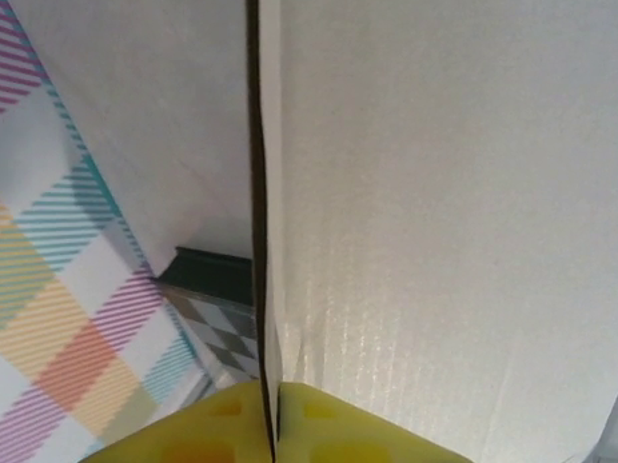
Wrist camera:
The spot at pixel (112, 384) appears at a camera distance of 66.2 centimeters.
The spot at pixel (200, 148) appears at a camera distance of 35.5 centimeters.
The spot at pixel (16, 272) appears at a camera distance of 46.8 centimeters.
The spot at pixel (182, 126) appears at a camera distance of 34.5 centimeters.
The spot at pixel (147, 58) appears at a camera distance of 31.0 centimeters.
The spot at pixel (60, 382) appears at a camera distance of 57.4 centimeters.
